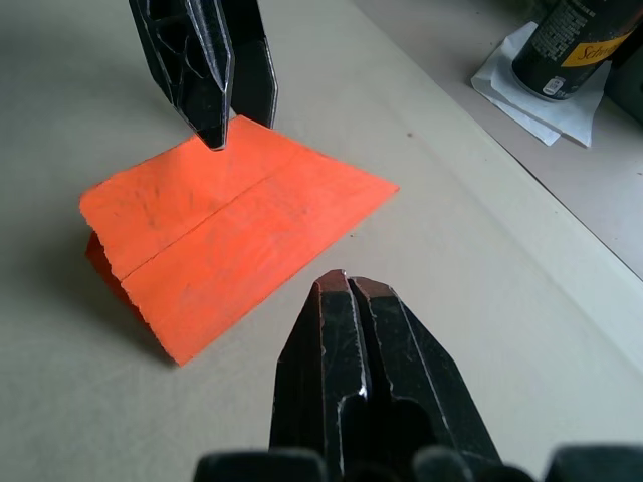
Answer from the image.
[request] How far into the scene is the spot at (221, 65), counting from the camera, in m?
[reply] Maybe 0.127 metres.
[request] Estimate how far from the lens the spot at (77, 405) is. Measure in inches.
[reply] Roughly 5.4 inches from the viewpoint.
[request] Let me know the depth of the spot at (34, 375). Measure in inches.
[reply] I'd say 5.5 inches.
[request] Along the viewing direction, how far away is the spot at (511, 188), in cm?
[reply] Approximately 24.5 centimetres.
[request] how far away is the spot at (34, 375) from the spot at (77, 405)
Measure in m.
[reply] Straight line: 0.019 metres.
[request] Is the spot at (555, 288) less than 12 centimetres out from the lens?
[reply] no
